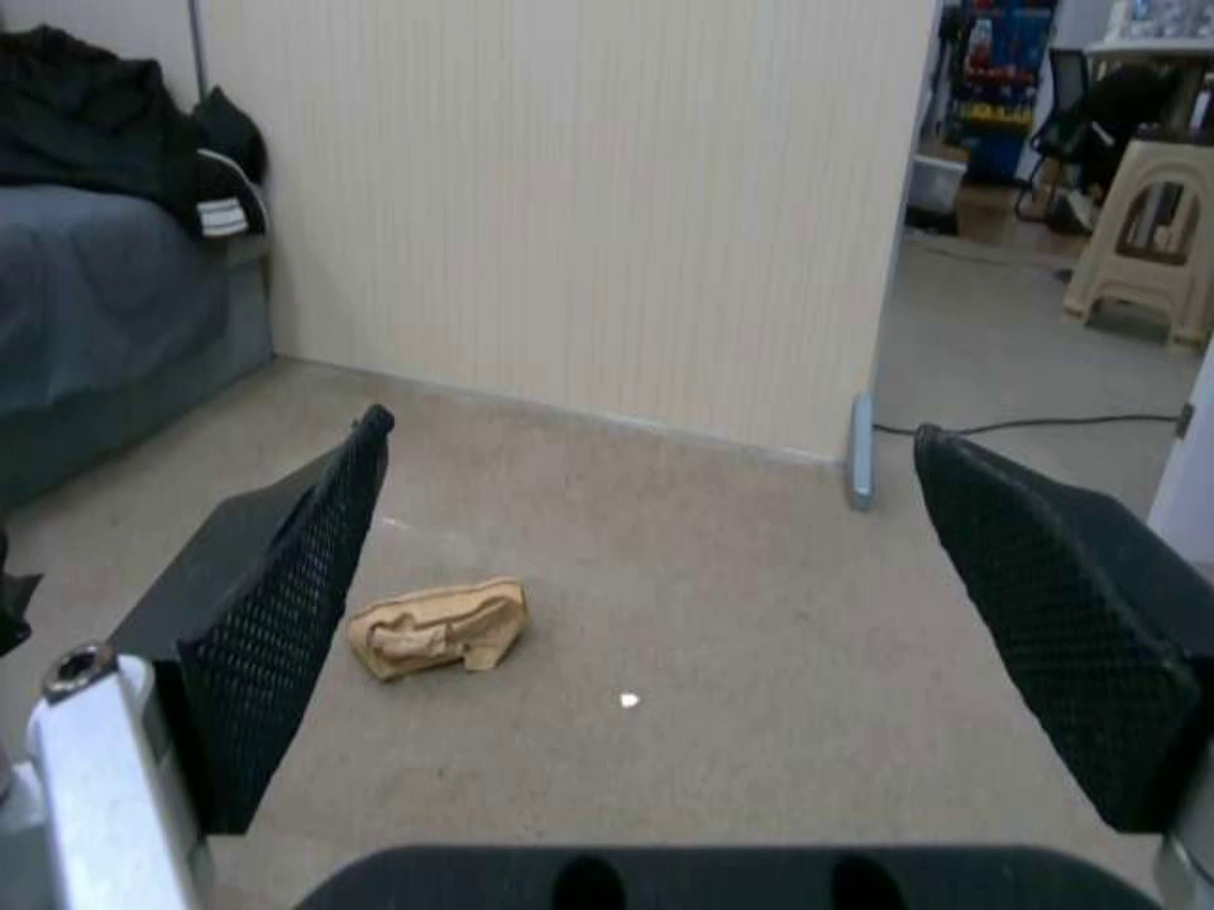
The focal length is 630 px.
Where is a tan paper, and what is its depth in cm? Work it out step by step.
Location: (469, 623)
Edge pixels: (353, 647), (526, 618)
Apparent size = sqrt((526 - 353)^2 + (647 - 618)^2) = 175 px
Actual size ≈ 18.3 cm
Distance from the camera = focal length * actual size / apparent size = 630 * 18.3 / 175 = 65.9 cm
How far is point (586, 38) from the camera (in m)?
1.028
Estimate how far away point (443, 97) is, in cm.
109.9
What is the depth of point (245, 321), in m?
1.208
